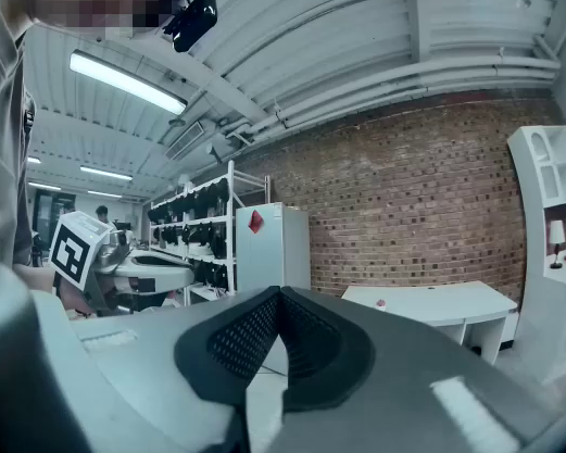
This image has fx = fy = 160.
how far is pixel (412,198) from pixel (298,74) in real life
5.5 ft
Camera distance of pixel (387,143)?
4.2 ft
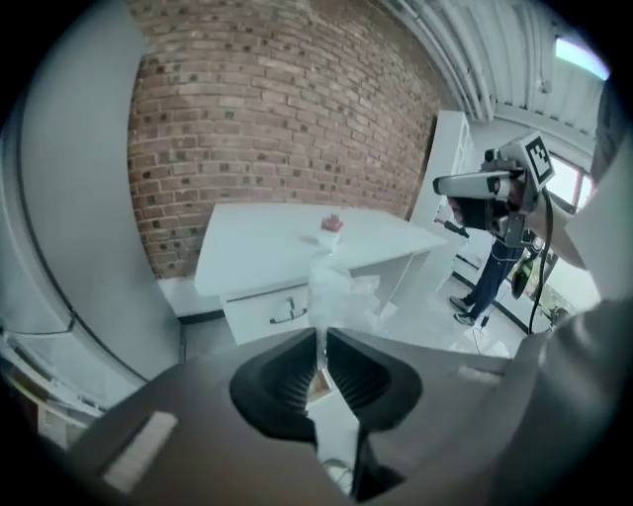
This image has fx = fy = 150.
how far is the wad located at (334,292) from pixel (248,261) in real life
0.7 ft
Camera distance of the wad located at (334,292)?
0.4 ft
